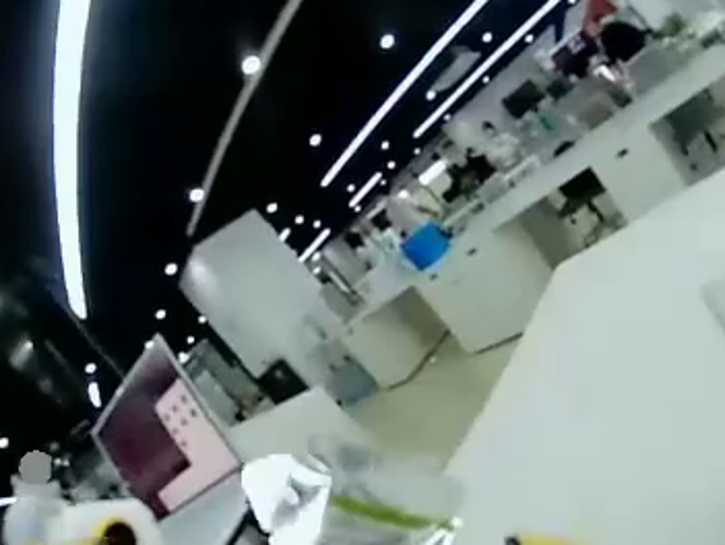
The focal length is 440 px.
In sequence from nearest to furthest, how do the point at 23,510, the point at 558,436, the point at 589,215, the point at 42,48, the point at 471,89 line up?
the point at 23,510 → the point at 558,436 → the point at 42,48 → the point at 589,215 → the point at 471,89

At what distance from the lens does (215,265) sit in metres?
4.631

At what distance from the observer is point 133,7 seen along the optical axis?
6.027ft

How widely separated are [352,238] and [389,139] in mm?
1515

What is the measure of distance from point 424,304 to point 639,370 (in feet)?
11.879

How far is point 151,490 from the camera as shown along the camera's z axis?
1.978 feet

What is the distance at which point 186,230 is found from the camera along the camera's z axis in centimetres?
457.9

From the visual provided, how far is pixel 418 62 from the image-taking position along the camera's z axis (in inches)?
191.12

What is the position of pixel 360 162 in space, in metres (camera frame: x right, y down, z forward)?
(-0.003, -1.415, 5.408)

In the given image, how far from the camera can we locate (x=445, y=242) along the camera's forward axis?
3.128 m

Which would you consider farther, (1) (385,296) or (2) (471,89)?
(2) (471,89)

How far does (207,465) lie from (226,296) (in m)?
4.264

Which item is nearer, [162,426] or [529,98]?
[162,426]

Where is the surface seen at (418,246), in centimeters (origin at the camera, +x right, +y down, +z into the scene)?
(39.9, -19.0, 308.7)

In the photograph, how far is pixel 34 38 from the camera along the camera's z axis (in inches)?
55.39

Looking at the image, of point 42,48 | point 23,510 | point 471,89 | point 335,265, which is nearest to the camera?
point 23,510

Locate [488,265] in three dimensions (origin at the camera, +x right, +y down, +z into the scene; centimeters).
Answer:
(79.4, -6.4, 266.0)

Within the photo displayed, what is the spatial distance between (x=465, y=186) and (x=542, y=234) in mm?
2707

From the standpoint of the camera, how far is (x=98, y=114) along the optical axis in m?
2.303

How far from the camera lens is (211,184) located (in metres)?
4.044

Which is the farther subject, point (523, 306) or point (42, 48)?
point (523, 306)

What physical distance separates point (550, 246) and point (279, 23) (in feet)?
7.776

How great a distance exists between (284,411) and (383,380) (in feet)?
6.283
